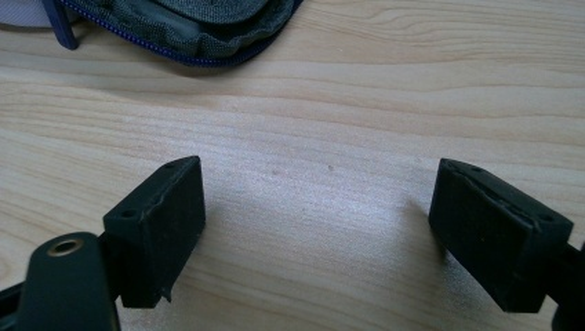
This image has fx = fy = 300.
(1) Straight-line distance, pixel x=331, y=210 to pixel x=242, y=167 (centimeters)?
Solution: 3.6
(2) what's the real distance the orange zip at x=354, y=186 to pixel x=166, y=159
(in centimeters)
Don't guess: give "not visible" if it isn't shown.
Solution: not visible
